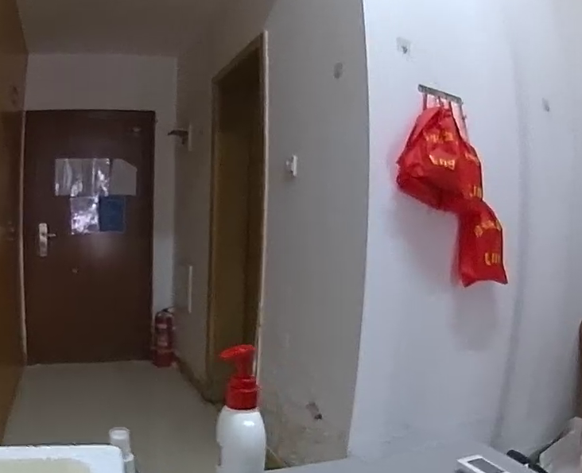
Could you tell me how far apart pixel x=92, y=135 and pixel x=303, y=451 really are in meters? Answer: 2.93
Could you tell me how far apart pixel x=485, y=116 and pixel x=55, y=128 really are in meters? Answer: 3.08
Could you tell me how far apart pixel x=297, y=341 and pixel x=140, y=458 really are in meters? Answer: 0.95
Pixel x=303, y=451 vs pixel x=92, y=135: is the first one nearer the camera? Answer: Yes.
